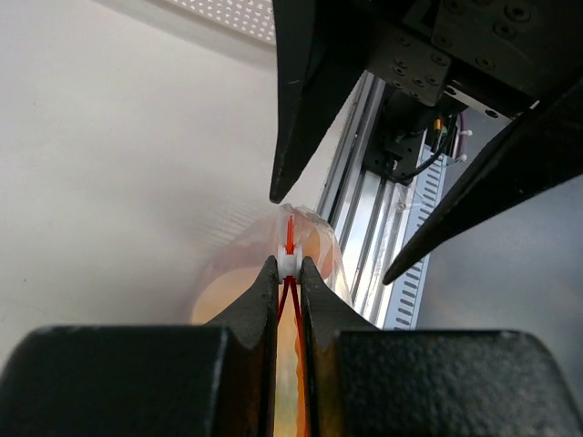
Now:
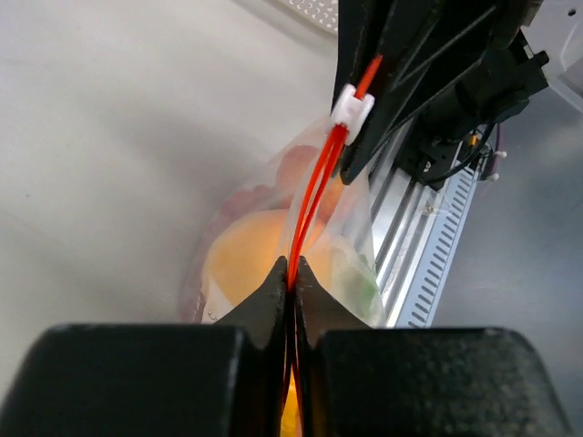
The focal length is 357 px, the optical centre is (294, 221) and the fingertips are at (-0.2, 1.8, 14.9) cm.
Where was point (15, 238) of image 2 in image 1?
[22, 323]
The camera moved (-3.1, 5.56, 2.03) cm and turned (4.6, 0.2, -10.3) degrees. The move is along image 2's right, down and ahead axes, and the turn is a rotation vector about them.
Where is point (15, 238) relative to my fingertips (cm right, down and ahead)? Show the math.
Match in image 1: (22, 323)
Lens distortion: small
Corrected for the turn = (22, 323) rotated by (-4.6, -0.2, 10.3) degrees = (-3, 303)
Parallax in y = 303 - 238 = 65 px
Pixels from centre = 303 - 221 = 82 px
Depth = (focal length * move down - pixels from centre * move ahead) / parallax = (357 * 5.56 - 82 * 2.03) / 65 = (1984.92 - 166.46) / 65 = 1818.46 / 65 = 28.0 cm
Right of the camera: about -22.3 cm
Down from the camera: about 1.4 cm
From the fingertips = (right, down, depth) - fingertips = (-22.3, 1.4, 28.0) - (-0.2, 1.8, 14.9) = (-22.1, -0.4, 13.1) cm
Between the fingers? no
